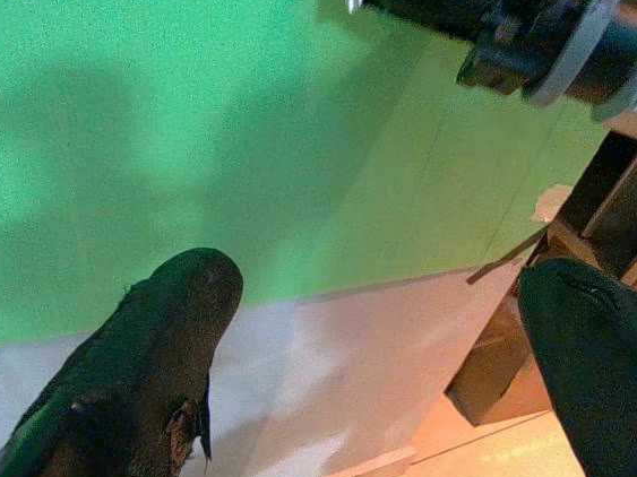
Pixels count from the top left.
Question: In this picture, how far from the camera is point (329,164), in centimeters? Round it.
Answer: 32 cm.

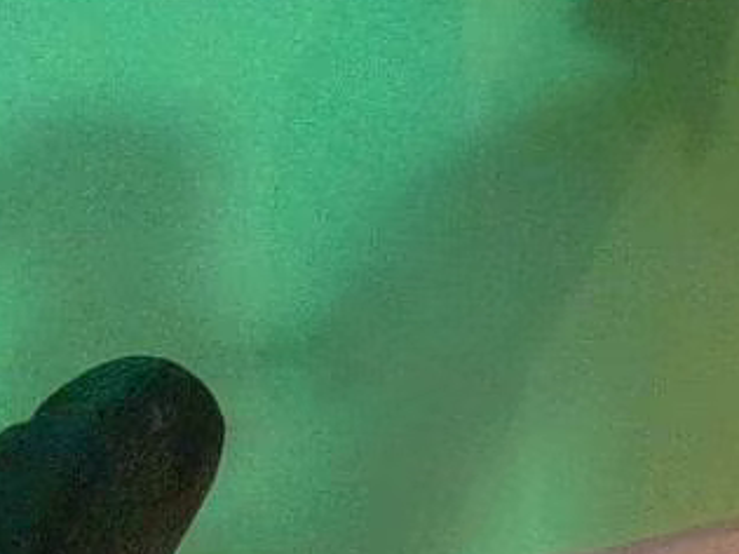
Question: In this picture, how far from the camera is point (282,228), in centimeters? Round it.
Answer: 27 cm.

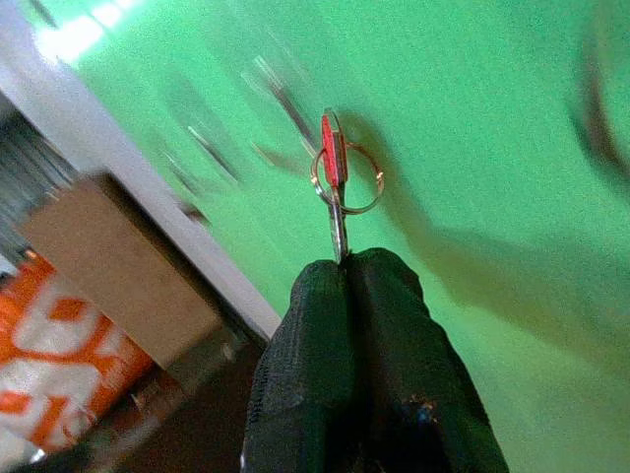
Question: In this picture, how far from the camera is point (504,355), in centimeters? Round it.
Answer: 12 cm.

